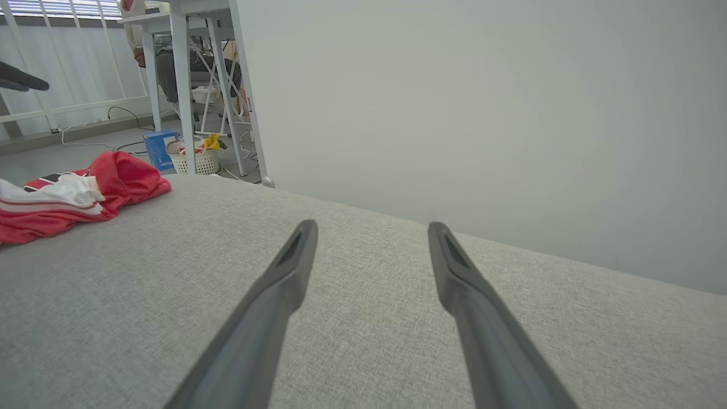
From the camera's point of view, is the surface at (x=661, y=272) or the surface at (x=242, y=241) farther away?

the surface at (x=661, y=272)

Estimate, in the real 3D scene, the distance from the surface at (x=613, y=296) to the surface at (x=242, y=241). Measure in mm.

356 mm

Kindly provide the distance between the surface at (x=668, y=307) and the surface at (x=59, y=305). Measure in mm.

515 mm

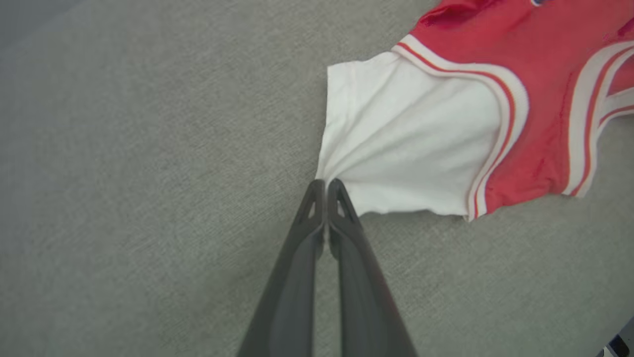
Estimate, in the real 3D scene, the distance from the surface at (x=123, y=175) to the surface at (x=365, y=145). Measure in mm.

160 mm

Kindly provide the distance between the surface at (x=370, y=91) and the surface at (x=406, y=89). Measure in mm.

23 mm

